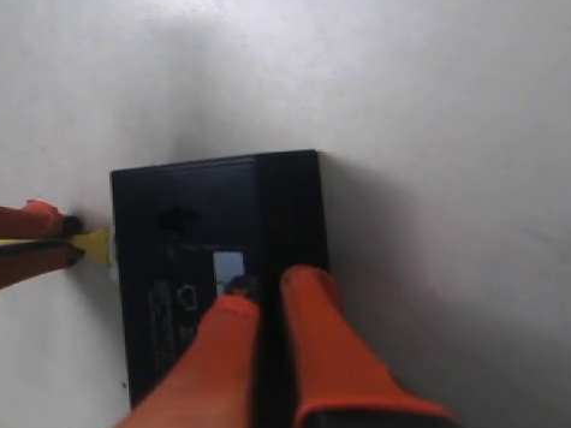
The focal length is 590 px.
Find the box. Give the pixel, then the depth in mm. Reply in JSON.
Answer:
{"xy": [185, 241], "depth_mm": 127}

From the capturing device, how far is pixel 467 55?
0.114 m

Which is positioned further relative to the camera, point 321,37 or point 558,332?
point 321,37

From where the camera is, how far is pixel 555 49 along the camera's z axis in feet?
0.343

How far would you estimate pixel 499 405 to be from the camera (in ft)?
0.398

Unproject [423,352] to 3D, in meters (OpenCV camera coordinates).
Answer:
(0.029, 0.029, 0.130)

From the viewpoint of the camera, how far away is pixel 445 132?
0.119m

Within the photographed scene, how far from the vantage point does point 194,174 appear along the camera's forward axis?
0.408 feet

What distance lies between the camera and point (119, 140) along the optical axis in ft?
0.612

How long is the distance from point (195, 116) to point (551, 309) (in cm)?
10.0

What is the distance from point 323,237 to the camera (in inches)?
5.28

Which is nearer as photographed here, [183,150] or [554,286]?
[554,286]

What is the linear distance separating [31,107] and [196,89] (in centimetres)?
8.9

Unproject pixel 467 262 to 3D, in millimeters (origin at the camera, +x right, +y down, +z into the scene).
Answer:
(36, 10, 121)

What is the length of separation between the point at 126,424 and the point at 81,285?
0.489ft

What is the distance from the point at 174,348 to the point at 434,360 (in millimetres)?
55

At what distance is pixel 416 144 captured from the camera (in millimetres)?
124

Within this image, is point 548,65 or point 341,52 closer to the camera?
point 548,65
